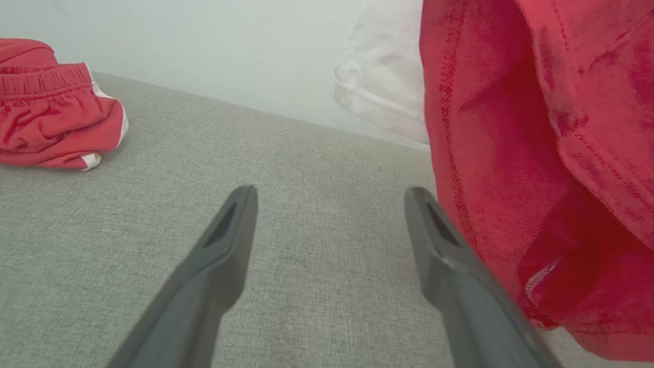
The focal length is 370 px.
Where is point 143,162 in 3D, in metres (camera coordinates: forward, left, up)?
(0.289, 0.147, 0.017)

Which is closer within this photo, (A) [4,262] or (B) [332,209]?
(A) [4,262]

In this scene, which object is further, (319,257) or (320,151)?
(320,151)

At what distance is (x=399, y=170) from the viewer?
396 millimetres

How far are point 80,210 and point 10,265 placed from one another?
51 mm

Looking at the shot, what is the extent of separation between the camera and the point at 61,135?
25.3cm

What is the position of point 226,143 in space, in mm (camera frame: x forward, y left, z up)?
(346, 95, 38)

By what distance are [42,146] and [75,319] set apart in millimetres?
133

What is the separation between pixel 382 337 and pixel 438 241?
152 millimetres

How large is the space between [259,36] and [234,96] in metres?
0.109

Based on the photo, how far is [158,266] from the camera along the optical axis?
214 mm

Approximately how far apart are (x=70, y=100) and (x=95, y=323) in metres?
0.166

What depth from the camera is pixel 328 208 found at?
30.0cm

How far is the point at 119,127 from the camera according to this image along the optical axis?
276 mm

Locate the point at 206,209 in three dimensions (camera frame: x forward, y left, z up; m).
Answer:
(0.262, 0.087, -0.018)

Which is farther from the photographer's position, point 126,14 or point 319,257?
point 126,14

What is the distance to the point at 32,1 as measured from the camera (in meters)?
0.533

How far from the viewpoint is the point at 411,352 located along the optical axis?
214 millimetres

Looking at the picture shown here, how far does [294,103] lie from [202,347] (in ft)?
1.946

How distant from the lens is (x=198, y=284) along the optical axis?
0.243 ft

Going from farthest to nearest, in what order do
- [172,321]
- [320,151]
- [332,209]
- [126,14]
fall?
[126,14]
[320,151]
[332,209]
[172,321]

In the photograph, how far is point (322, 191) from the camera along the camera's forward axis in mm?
316

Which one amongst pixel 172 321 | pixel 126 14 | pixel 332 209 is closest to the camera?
pixel 172 321
